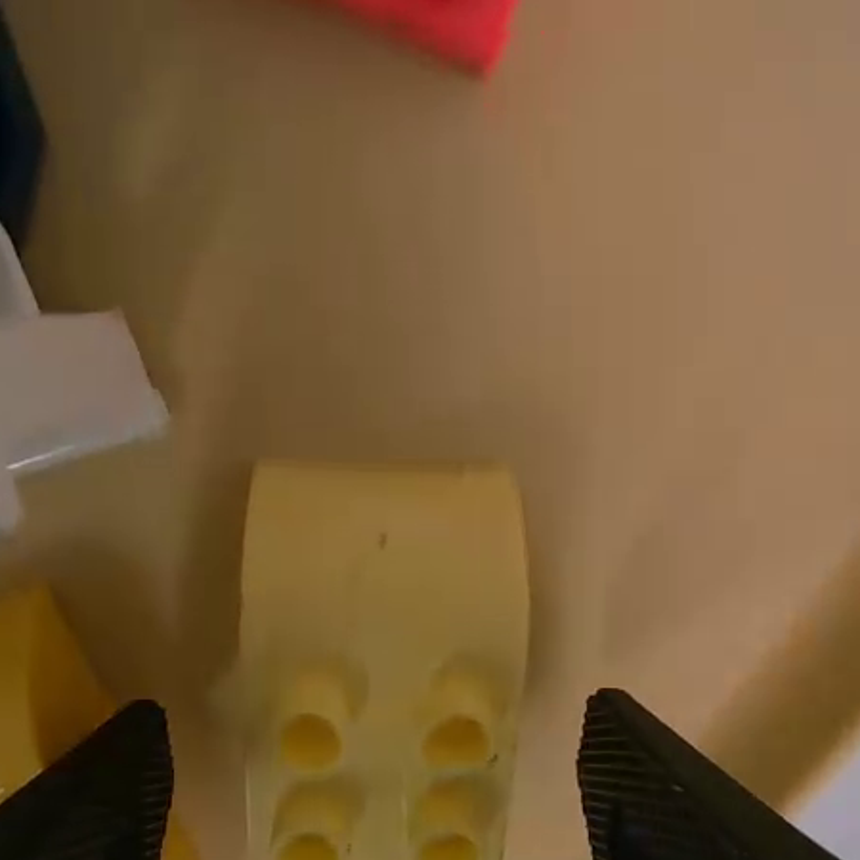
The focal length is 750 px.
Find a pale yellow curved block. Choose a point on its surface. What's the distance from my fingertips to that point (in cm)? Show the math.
Where the fingertips would meet: at (377, 736), depth ≈ 9.5 cm
Pale yellow curved block: at (385, 650), depth ≈ 8.2 cm
Forward = object depth - fingertip depth = 8.2 - 9.5 = -1.3 cm
Right of the fingertips ≈ 0.1 cm
Down from the fingertips ≈ -1.4 cm
Straight-line distance = √(forward² + right² + down²) = √((-1.3)² + 0.1² + (-1.4)²) = 1.9 cm
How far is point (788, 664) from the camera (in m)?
0.107
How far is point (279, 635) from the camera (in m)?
0.082
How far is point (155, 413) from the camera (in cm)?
8.5
